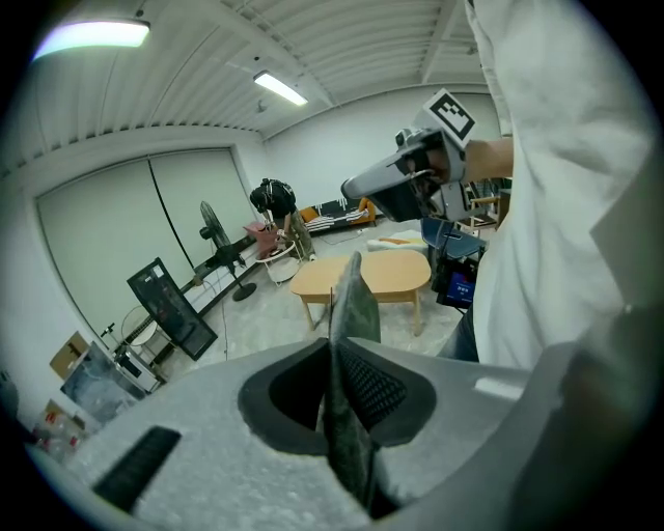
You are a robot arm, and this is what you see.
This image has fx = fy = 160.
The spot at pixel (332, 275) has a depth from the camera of 115 centimetres.
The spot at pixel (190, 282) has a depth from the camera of 201 centimetres.
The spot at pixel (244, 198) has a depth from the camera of 313 centimetres.
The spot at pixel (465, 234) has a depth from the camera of 110 centimetres.
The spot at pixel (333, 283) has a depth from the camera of 105 centimetres.
